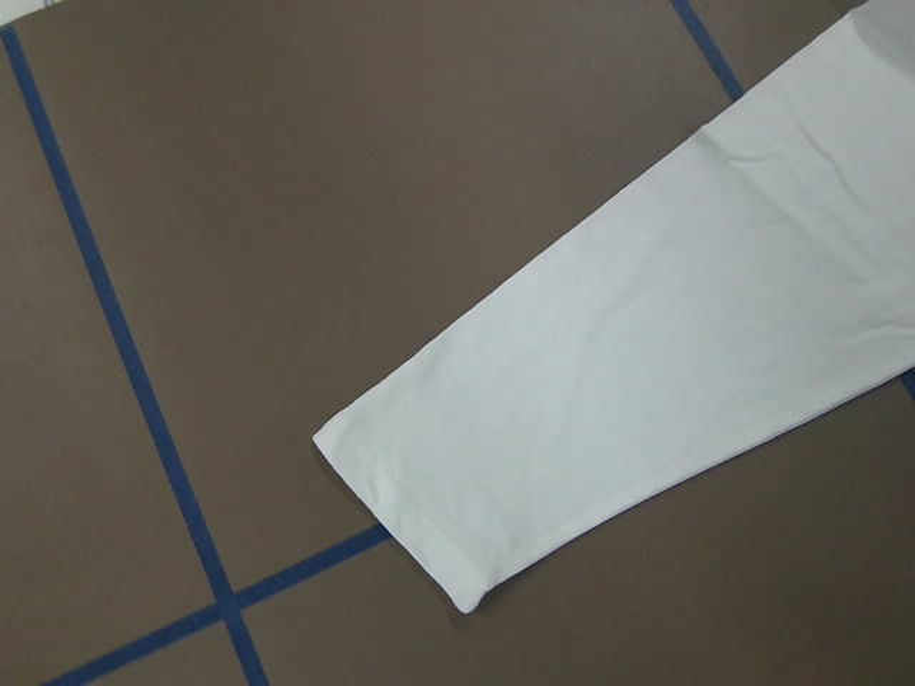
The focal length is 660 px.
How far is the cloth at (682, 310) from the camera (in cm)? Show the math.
Actual size ≈ 16.5 cm
Opposite edges: (602, 207), (778, 433)
Size in pixels = √((778 - 602)² + (433 - 207)²) = 286 px
Distance = focal length · actual size / size in pixels = 660 · 16.5 / 286 = 38.1 cm
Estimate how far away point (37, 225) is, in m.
0.403
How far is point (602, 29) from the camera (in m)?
0.426
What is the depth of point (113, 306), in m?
0.393
